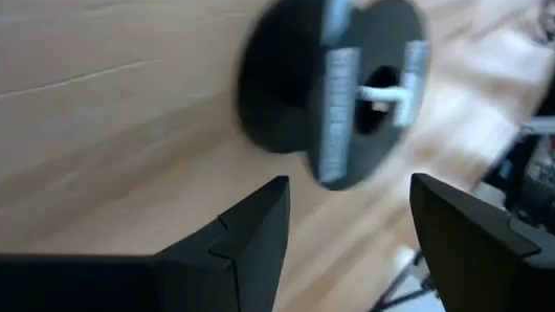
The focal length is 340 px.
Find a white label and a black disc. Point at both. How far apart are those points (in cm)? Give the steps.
White label: pixel (341, 60), depth: about 9.9 cm
Black disc: pixel (372, 136), depth: about 12.6 cm
Gap across the image: about 2.6 cm
Depth gap = 12.6 - 9.9 = 2.7 cm
Distance = sqrt(gap across the image^2 + depth gap^2) = sqrt(2.6^2 + 2.7^2) = 3.7 cm
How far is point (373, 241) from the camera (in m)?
0.267
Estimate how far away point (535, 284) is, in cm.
5.2
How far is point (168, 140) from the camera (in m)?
0.107
